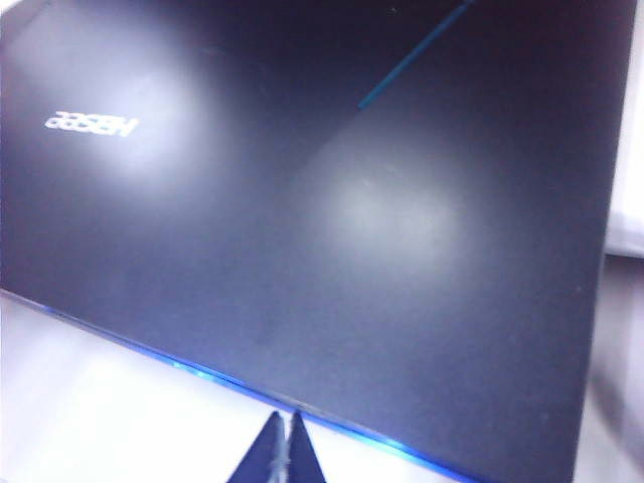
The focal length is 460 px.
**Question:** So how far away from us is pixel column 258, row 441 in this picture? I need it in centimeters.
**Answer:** The depth is 8.6 centimeters.

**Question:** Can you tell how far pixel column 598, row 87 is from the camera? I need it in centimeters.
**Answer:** Estimated at 15.3 centimeters.

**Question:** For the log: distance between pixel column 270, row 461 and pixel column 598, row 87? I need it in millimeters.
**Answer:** 152 millimeters

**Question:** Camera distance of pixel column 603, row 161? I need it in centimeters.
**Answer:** Close to 13.8 centimeters.

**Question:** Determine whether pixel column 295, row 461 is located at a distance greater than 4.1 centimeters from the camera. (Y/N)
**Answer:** Y.

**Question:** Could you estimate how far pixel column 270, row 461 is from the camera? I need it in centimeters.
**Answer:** Somewhere near 8.2 centimeters.

